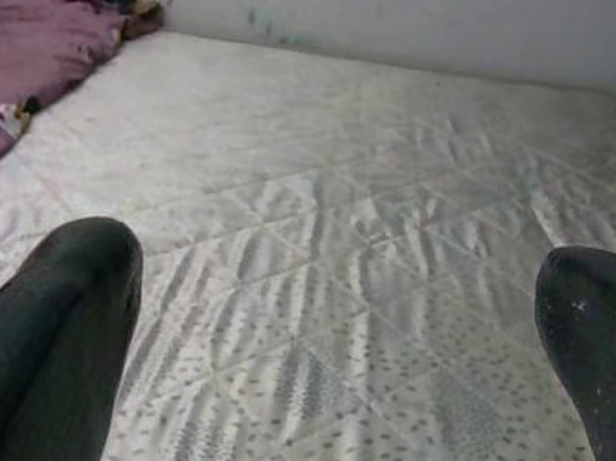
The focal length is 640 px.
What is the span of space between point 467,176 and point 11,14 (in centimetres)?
95.0

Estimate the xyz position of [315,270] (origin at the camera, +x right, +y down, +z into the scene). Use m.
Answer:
(0.008, 0.046, 0.744)

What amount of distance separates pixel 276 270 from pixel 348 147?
0.36m

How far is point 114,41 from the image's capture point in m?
1.26

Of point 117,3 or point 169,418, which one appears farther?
point 117,3

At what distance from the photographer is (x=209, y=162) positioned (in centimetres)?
93.6

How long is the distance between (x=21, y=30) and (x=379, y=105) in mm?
699

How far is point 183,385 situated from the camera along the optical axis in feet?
1.89

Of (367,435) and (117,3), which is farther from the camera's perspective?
(117,3)

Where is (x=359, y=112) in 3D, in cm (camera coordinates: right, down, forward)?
(9.3, -21.5, 116.0)

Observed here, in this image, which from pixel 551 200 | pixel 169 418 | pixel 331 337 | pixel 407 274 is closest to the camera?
pixel 169 418

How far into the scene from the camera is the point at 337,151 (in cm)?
101.7

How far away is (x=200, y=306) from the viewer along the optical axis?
66.9cm

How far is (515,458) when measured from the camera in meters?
0.55

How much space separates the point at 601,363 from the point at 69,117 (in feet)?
3.39

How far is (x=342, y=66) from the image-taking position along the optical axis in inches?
53.79

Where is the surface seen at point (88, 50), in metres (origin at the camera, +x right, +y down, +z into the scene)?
(-0.414, -0.339, 1.185)

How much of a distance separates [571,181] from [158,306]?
2.297 feet

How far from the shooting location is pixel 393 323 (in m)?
0.68

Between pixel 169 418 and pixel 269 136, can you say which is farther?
pixel 269 136

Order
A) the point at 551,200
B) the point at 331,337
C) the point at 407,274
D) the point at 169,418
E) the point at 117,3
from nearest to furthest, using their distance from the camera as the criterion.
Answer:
1. the point at 169,418
2. the point at 331,337
3. the point at 407,274
4. the point at 551,200
5. the point at 117,3

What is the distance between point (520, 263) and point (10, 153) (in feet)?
2.33

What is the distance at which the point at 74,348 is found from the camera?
0.07 metres
